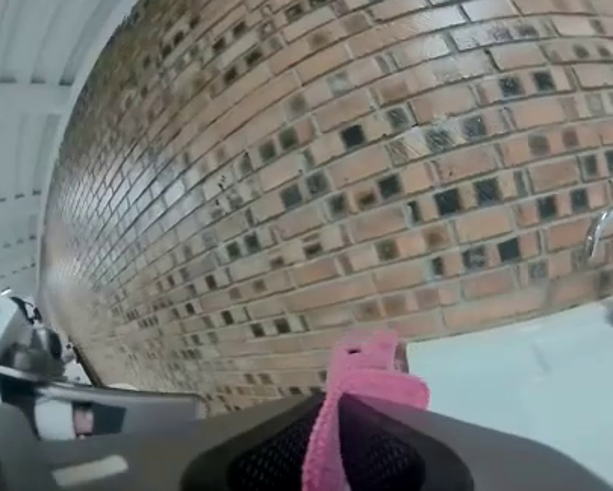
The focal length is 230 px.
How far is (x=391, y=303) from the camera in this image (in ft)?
1.522

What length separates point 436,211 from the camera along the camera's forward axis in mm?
397

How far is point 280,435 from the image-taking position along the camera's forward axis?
64 mm

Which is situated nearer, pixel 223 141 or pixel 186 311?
pixel 223 141

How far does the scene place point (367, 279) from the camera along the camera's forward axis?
1.570ft

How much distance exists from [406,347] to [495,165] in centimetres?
42.4

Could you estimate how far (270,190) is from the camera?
0.538m

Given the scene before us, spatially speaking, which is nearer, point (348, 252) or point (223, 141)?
point (348, 252)

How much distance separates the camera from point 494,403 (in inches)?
11.57

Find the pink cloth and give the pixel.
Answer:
[357, 373]

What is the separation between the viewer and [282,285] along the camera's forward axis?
57.3 cm

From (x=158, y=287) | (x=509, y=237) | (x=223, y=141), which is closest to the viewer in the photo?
(x=509, y=237)

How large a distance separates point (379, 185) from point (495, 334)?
39.6cm

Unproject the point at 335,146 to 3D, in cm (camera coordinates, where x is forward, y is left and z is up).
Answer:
(45.7, -5.5, 20.3)

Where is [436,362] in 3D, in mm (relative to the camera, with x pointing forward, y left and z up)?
(391, -273, -241)

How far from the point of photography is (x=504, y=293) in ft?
1.162

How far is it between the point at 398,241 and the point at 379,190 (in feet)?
0.359

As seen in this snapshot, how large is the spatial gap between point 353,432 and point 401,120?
47.8 centimetres
